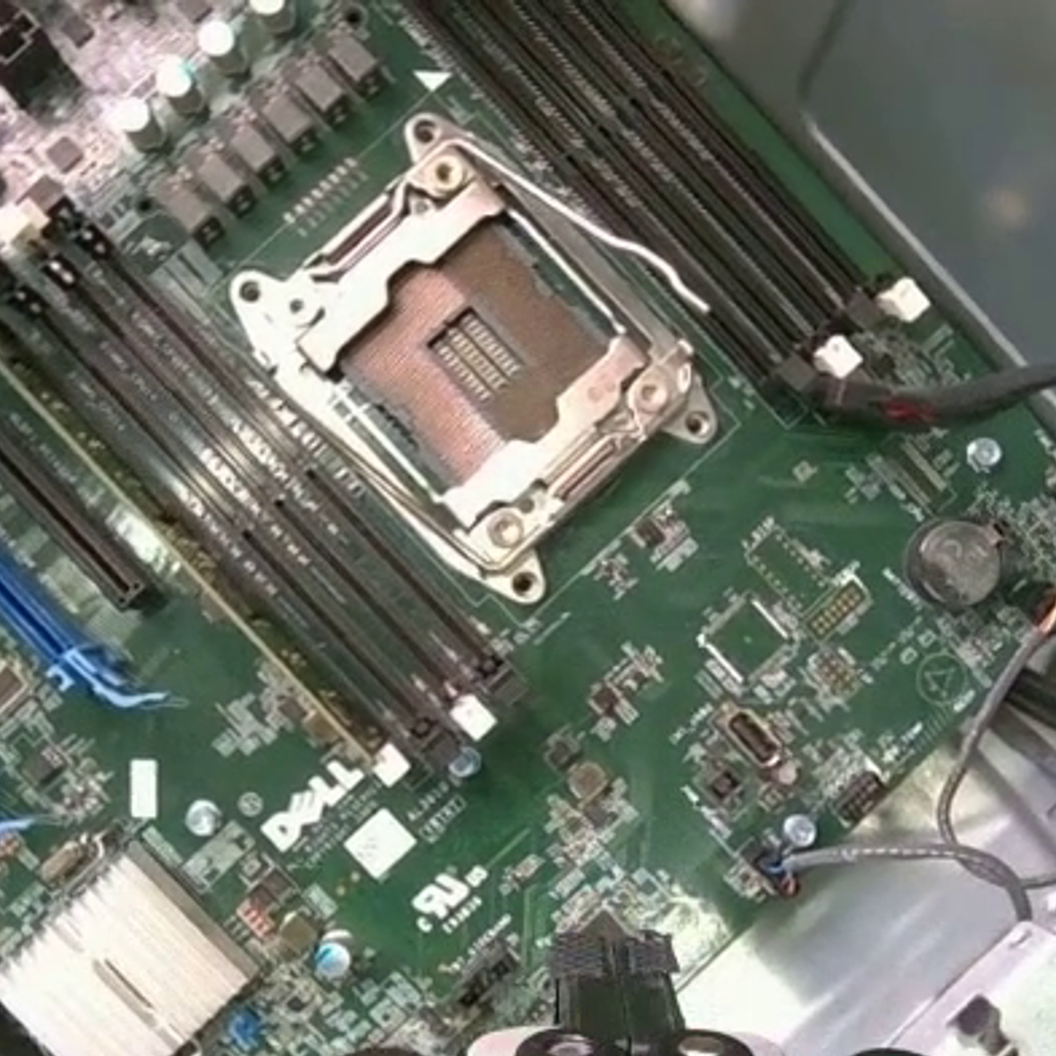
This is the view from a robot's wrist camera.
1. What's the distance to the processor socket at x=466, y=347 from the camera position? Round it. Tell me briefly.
25 cm from the camera.
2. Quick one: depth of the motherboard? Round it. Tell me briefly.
24 cm, roughly.
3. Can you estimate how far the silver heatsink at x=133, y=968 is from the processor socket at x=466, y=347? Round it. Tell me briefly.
Looks like 16 cm.
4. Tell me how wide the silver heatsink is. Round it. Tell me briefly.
5 cm or so.
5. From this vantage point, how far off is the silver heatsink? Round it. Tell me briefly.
Roughly 24 cm.
